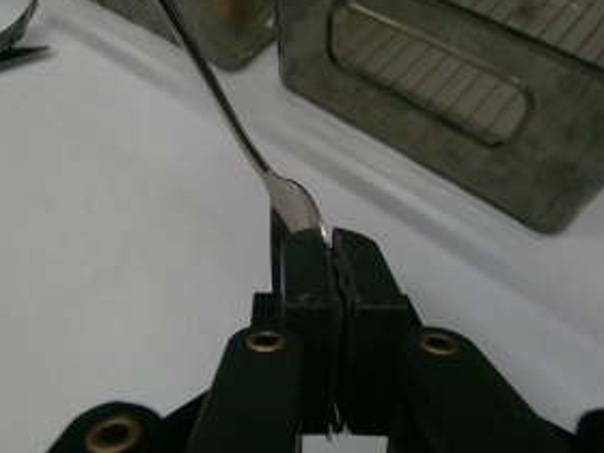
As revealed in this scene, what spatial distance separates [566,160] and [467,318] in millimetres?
65

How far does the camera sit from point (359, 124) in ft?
0.731

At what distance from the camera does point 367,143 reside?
224 mm

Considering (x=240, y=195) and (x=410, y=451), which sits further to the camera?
(x=240, y=195)

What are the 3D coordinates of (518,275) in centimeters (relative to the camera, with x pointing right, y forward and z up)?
(8.4, 18.7, -1.9)

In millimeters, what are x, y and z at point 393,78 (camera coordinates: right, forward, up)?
(46, 241, 75)

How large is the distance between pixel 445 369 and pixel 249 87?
208 mm

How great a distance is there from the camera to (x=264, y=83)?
0.808ft

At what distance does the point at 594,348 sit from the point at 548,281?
0.028m

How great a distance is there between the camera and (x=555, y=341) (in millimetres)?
173

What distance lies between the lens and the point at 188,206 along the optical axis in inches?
8.21

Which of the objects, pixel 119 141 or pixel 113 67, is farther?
pixel 113 67

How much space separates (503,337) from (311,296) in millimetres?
125

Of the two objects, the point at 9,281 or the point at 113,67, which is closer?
the point at 9,281

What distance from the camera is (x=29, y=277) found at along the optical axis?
19.2 centimetres

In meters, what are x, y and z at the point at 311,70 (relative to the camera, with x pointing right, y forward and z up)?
(0.004, 0.218, 0.072)

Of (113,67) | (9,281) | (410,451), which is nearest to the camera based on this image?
(410,451)

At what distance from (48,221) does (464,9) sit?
187mm

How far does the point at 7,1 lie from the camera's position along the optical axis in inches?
11.66

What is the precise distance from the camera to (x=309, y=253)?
9.1cm

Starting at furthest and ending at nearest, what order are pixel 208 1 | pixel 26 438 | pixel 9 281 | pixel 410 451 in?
pixel 208 1
pixel 9 281
pixel 26 438
pixel 410 451

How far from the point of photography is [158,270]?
19.2cm

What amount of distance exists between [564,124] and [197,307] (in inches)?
5.69
